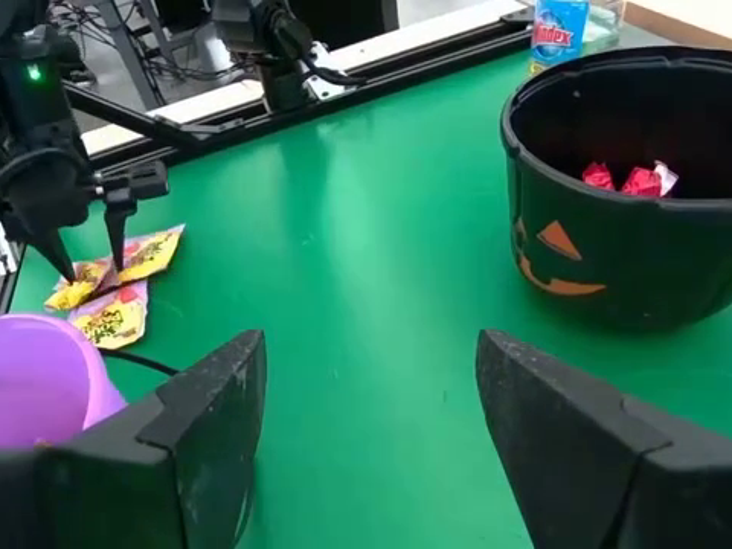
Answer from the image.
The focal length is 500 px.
Q: Please tell me the depth of the spot at [197, 121] as seen from the camera. (in m)
A: approx. 0.648 m
Q: Please tell me the depth of the spot at [223, 139] as seen from the camera. (in m)
A: approx. 0.613 m
Q: Please tell me the depth of the spot at [703, 110] as seen from the camera. (in m)
A: approx. 0.362 m
Q: Please tell me the depth of the spot at [604, 232] as seen from the camera. (in m)
A: approx. 0.280 m
